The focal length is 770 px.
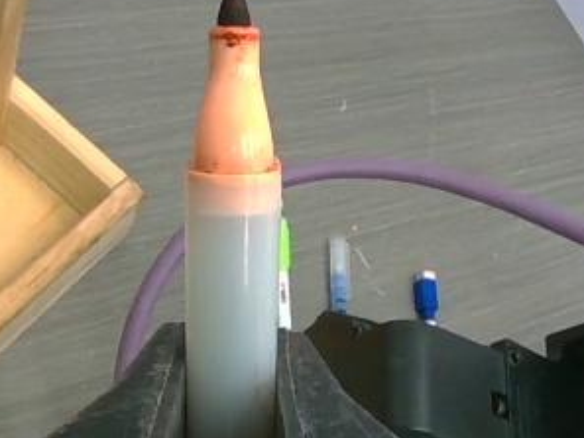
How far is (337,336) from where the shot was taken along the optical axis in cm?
24.5

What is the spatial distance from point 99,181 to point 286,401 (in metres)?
0.360

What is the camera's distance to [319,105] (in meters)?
0.619

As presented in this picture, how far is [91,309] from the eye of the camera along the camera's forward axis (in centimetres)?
45.6

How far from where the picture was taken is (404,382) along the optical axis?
22.2 centimetres

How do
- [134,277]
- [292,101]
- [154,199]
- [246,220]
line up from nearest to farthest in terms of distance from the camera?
[246,220], [134,277], [154,199], [292,101]

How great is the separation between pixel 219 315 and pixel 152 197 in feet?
1.346

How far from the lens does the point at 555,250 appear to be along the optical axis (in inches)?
25.63

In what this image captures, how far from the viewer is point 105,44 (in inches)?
22.02

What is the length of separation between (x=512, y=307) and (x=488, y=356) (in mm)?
372

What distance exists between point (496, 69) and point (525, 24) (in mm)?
90

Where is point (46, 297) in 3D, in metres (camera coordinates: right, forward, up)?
(-0.136, 0.416, -0.043)

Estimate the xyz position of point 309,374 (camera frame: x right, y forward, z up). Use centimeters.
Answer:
(0.3, 11.6, -2.3)

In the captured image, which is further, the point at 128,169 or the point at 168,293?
the point at 128,169

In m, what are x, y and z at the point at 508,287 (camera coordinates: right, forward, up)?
(0.167, 0.609, -0.054)

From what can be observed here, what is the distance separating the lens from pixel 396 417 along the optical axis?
0.706 feet

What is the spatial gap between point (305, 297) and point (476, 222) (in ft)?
0.587

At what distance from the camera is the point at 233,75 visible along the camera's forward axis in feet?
0.363

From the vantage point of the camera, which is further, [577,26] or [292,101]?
[577,26]

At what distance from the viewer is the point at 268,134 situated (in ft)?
0.367

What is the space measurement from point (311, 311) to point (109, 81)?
21.5 cm

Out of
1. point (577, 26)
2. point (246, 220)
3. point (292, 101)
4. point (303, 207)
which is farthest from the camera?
point (577, 26)

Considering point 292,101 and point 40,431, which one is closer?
point 40,431
